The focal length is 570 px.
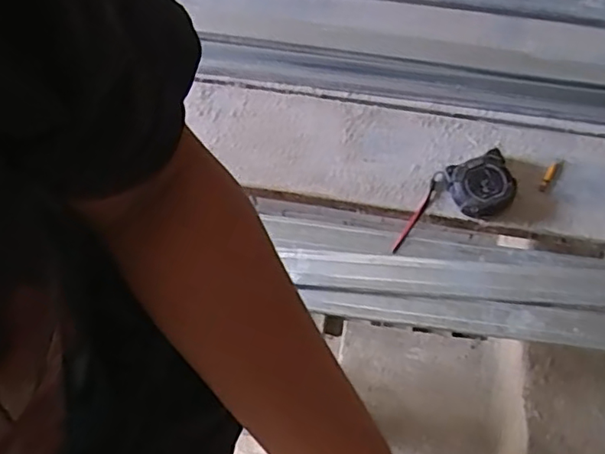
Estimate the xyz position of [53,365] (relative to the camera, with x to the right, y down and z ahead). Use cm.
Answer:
(-13.2, 7.2, 33.1)

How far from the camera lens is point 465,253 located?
77.4 centimetres

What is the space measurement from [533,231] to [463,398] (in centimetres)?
47.2

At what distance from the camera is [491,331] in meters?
0.749

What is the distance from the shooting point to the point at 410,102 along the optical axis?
2.690ft

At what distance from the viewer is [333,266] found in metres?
0.783

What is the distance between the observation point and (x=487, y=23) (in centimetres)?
88.8

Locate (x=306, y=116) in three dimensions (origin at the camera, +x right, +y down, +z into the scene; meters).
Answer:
(0.006, -0.162, 0.830)

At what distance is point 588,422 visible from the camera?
0.894 meters

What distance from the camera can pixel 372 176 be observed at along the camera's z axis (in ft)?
2.590

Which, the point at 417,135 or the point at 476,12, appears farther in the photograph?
the point at 476,12

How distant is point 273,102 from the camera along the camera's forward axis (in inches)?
33.09

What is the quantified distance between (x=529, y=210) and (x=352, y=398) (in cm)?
50.8

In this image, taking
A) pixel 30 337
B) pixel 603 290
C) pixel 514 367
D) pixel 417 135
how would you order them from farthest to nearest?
1. pixel 514 367
2. pixel 417 135
3. pixel 603 290
4. pixel 30 337

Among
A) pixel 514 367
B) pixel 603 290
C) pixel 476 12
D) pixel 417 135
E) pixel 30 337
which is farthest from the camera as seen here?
pixel 514 367

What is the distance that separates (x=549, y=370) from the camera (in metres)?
0.931

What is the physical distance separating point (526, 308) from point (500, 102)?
29.6 centimetres

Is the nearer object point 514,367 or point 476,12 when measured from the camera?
point 476,12

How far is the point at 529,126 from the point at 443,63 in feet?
0.527

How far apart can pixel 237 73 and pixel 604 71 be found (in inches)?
21.69

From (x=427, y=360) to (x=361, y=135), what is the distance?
1.780 ft

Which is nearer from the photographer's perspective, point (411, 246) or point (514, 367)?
point (411, 246)

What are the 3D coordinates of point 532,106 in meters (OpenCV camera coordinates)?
(0.336, -0.176, 0.798)
